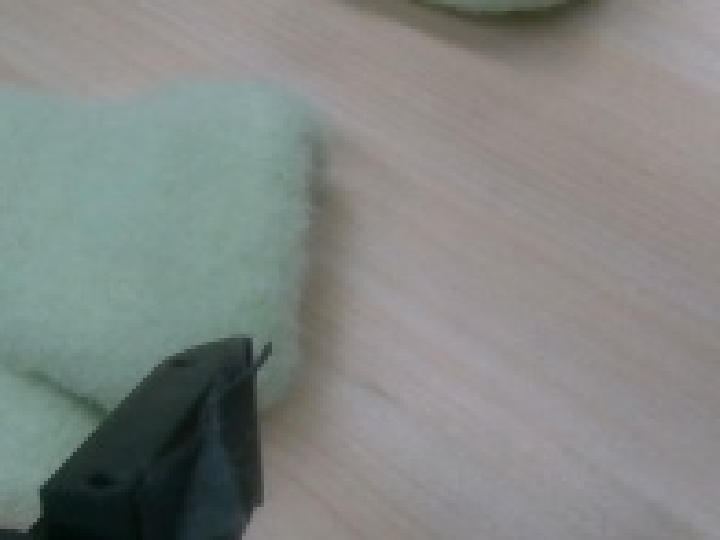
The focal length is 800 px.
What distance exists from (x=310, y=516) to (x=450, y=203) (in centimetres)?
6.6

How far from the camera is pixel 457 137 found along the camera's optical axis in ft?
0.546

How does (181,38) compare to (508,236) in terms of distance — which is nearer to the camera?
(508,236)

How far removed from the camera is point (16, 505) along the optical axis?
0.421ft

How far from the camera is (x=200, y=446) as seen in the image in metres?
0.075

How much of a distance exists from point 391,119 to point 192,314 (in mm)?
64

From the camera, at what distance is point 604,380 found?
13.3 cm

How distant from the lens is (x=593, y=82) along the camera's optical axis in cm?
17.1

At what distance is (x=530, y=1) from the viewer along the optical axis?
170 mm

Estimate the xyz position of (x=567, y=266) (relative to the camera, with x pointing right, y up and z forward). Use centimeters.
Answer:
(3.9, 0.1, 14.7)

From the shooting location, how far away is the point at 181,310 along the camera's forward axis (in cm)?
13.2

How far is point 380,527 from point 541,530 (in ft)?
0.084

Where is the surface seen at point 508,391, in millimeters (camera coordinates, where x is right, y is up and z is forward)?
(26, -21, 134)

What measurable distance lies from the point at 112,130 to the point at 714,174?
0.378 ft

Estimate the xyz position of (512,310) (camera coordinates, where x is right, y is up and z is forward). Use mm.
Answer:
(28, -7, 143)

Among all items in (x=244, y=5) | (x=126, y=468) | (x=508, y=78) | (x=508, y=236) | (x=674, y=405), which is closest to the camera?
(x=126, y=468)

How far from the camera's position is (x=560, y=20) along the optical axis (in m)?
0.181

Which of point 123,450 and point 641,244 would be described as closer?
point 123,450

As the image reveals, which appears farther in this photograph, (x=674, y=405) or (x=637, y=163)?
(x=637, y=163)

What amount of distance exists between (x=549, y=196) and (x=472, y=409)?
48 mm

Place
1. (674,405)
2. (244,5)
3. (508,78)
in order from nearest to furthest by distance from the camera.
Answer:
(674,405), (508,78), (244,5)

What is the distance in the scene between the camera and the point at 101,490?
0.063 metres
